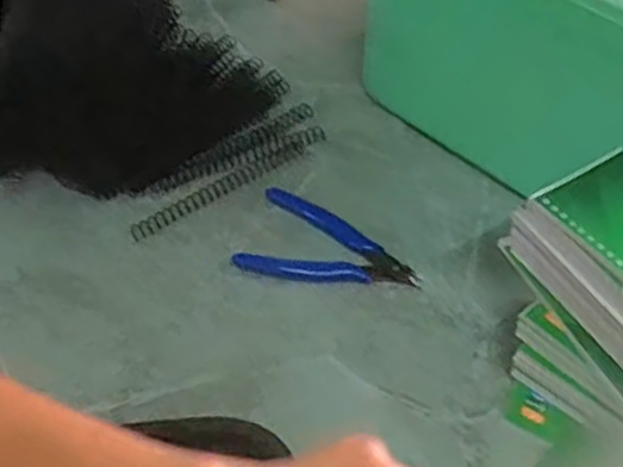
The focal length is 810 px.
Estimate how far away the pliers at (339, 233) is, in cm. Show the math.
Opposite edges: (231, 256), (418, 287)
Actual size across the line of sight ≈ 13.1 cm
Apparent size = √((418 - 231)² + (287 - 256)²) = 190 px
Distance = focal length × actual size / apparent size = 810 × 13.1 / 190 = 55.8 cm
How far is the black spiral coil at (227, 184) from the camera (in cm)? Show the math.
Opposite edges: (132, 238), (323, 130)
Actual size across the line of sight ≈ 16.4 cm
Apparent size = √((323 - 132)² + (238 - 130)²) = 219 px
Distance = focal length × actual size / apparent size = 810 × 16.4 / 219 = 60.7 cm
